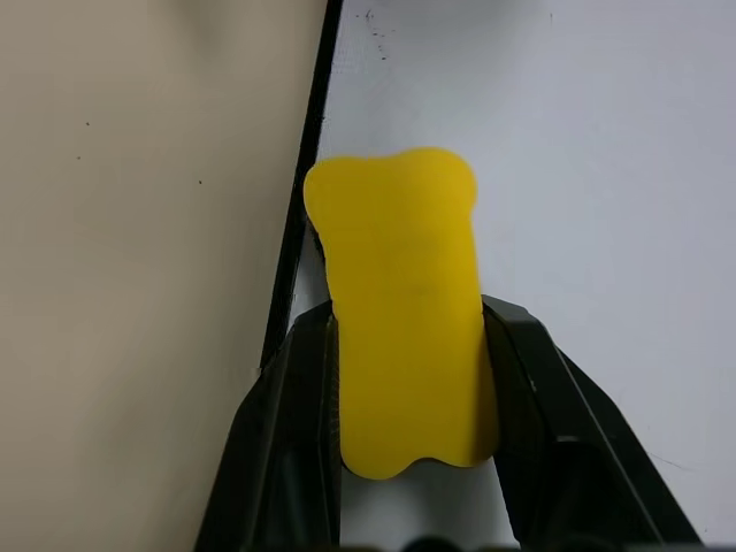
Tell me the distance between the camera and the eraser at pixel 397,265. No need to be exact. Answer: About 9cm.
Is the surface at 683,472 nearer to the camera than the surface at 395,409, or the other way round? Answer: The surface at 395,409.
Camera distance of the surface at 398,190? No need to be exact. Answer: About 9cm.
